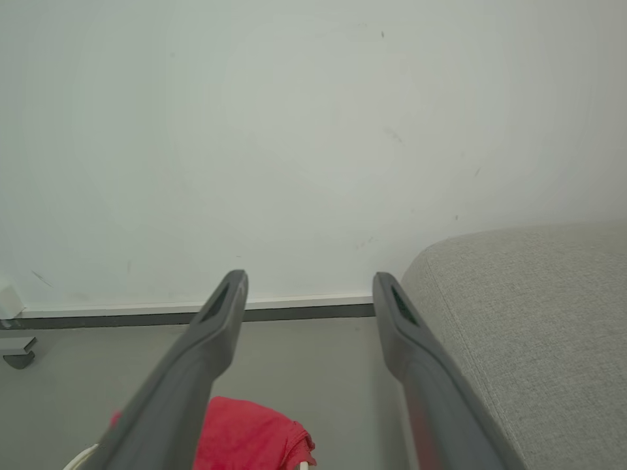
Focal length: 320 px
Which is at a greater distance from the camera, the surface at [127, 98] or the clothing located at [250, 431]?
surface at [127, 98]
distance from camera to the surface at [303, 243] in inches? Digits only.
28.4
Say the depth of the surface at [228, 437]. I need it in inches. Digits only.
15.9
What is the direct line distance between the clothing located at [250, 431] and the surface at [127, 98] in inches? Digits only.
24.3
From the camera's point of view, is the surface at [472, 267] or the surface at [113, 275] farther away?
surface at [113, 275]
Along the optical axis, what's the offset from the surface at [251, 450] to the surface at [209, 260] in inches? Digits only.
14.3
